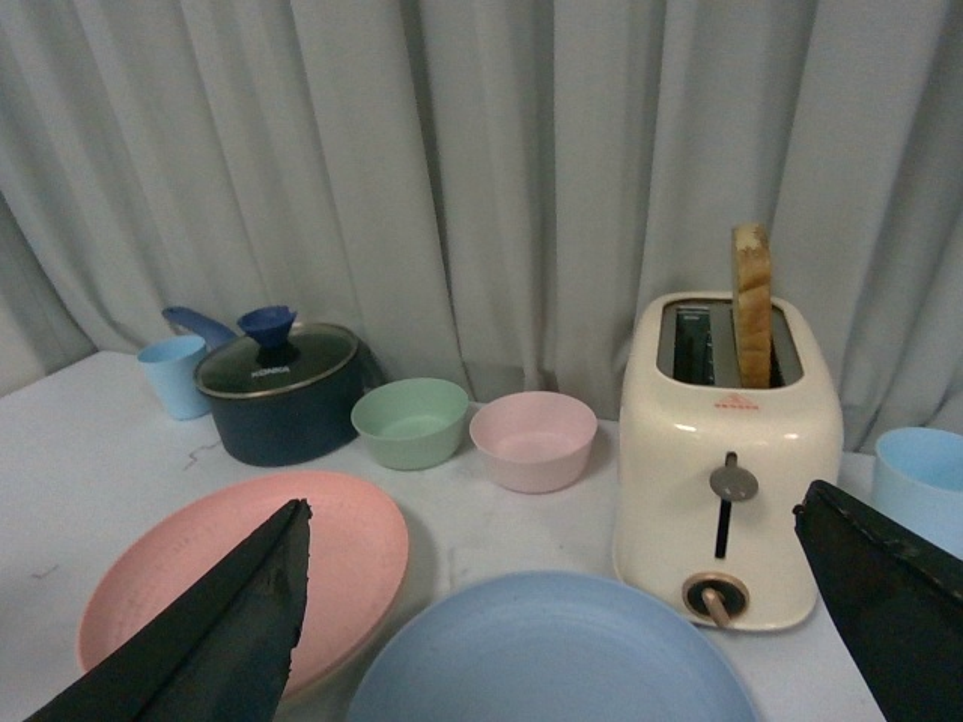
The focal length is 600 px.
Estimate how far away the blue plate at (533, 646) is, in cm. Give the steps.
Physical size ≈ 20.2 cm
Opposite edges: (385, 646), (715, 646)
Size in pixels = 715 − 385 = 330 px
Distance = focal length × physical size / size in pixels = 600 × 20.2 / 330 = 36.7 cm
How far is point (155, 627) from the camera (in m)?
0.073
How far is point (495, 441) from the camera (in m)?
0.590
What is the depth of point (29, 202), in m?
0.772
